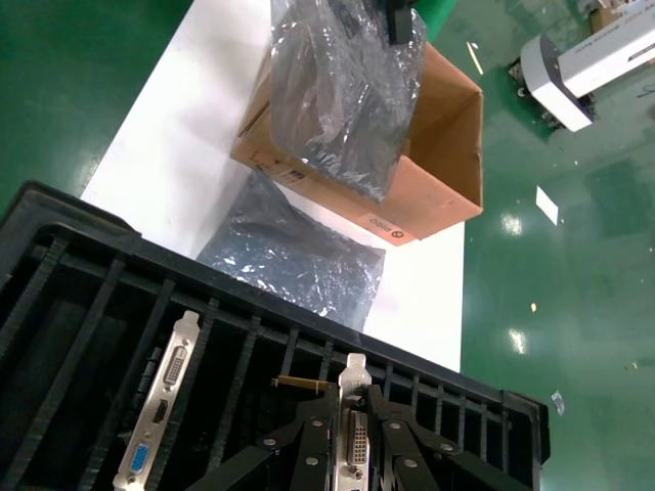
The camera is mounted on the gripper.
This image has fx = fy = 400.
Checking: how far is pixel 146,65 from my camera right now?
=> 1.28 metres
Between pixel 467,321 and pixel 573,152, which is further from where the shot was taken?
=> Pixel 573,152
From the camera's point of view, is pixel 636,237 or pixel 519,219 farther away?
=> Pixel 636,237
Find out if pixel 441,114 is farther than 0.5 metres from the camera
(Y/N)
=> Y
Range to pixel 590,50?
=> 2.69 metres
